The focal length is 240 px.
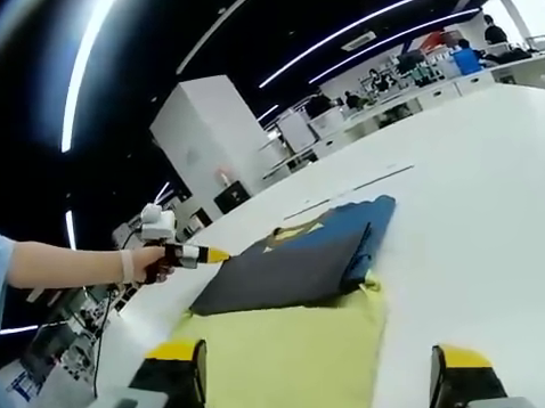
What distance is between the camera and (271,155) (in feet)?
8.943

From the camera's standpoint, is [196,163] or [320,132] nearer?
[320,132]

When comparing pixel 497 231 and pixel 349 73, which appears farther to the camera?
pixel 349 73

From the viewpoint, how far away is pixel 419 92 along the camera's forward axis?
1.776 meters

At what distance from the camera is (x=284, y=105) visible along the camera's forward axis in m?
5.816

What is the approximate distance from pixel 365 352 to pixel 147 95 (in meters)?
3.551

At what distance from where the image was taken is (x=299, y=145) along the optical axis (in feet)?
8.188

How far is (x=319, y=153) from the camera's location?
2353 millimetres

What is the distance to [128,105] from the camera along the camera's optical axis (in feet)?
8.646

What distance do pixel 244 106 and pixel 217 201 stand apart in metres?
1.519

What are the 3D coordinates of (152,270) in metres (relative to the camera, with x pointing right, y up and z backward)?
(-0.235, -0.117, -0.408)

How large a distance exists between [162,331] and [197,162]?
2.944 metres

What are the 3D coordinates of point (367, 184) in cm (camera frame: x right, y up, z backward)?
(16.5, 3.8, -39.8)

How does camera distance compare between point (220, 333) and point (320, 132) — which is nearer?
point (220, 333)

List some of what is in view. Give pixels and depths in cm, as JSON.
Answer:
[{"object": "yellow template sheet", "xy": [279, 385], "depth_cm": 13.5}]

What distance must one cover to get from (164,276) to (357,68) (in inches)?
265.73

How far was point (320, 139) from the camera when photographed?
2.356 metres

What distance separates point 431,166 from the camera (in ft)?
0.969
